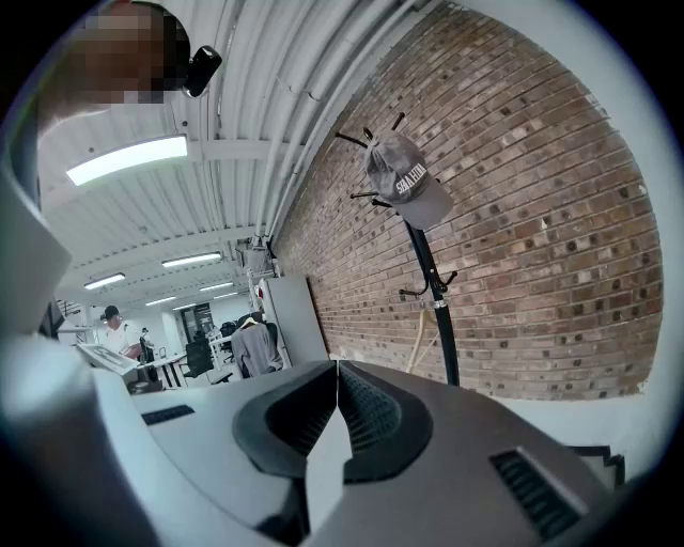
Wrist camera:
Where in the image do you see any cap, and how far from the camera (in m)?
(x=406, y=181), 0.33 m

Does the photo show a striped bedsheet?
Nope

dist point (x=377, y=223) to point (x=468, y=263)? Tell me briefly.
Straight-line distance, point (x=377, y=223) to point (x=468, y=263): 0.64 m.

